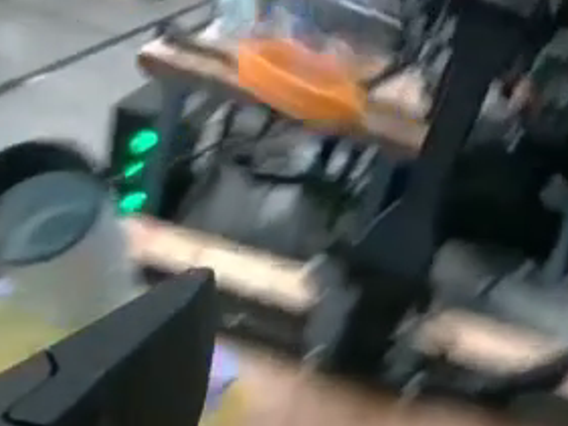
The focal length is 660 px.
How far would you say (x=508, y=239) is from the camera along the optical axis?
1814 mm

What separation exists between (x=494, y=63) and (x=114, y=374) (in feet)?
1.829

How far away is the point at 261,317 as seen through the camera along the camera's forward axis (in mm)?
717

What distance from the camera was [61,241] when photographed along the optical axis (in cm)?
50.8

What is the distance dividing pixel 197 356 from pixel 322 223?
2.185 meters

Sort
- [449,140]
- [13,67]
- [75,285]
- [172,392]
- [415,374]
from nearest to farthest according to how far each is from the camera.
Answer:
[172,392]
[75,285]
[449,140]
[415,374]
[13,67]

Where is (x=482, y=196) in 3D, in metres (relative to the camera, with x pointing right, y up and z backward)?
(0.558, 0.045, -1.800)

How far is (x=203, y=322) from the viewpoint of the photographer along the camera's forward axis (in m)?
0.100

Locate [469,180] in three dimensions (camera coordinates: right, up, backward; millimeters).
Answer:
(529, 92, -1817)

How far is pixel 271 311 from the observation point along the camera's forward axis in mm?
729

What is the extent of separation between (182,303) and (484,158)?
5.949 feet

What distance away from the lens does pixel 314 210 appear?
2.304m

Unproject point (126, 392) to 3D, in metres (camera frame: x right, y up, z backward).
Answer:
(-0.017, -0.020, -0.075)

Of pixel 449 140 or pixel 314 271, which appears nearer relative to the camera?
pixel 449 140

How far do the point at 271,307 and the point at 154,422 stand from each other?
2.163 feet

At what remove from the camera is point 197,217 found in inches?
90.14

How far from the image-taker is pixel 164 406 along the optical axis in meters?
0.086

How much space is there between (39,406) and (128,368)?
12 mm

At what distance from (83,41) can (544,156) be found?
3409mm

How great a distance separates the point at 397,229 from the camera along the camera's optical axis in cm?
62.2

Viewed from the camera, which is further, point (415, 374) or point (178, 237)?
point (178, 237)

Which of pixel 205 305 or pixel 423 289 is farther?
pixel 423 289

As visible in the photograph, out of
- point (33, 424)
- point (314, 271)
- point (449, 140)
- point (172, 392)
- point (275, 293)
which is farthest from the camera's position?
point (314, 271)
